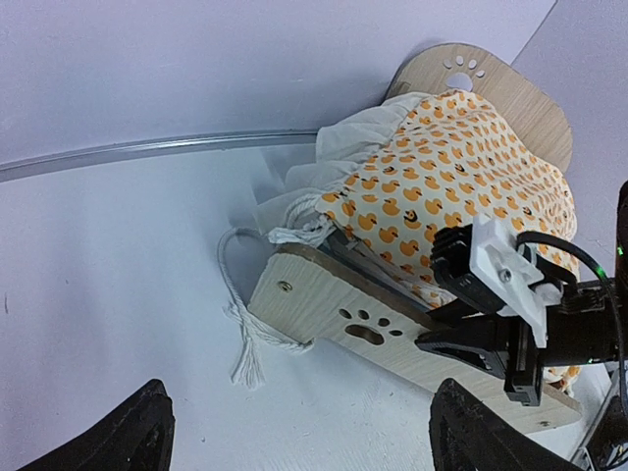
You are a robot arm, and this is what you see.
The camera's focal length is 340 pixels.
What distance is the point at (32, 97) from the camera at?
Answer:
From the viewpoint of this photo, the point at (32, 97) is 30.9 cm away.
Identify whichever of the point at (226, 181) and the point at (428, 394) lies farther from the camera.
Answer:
Ranking the point at (226, 181) and the point at (428, 394) by depth, the farther comes out as the point at (226, 181).
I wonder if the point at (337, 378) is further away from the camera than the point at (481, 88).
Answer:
no
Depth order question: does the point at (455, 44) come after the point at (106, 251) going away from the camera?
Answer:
yes
